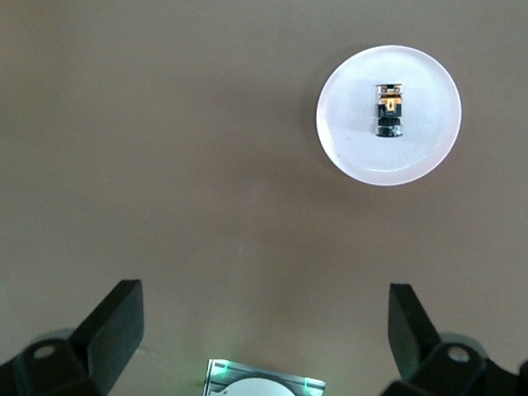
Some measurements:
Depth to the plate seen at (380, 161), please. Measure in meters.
Approximately 0.573 meters.
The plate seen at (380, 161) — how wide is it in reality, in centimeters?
Approximately 18.7 centimeters.
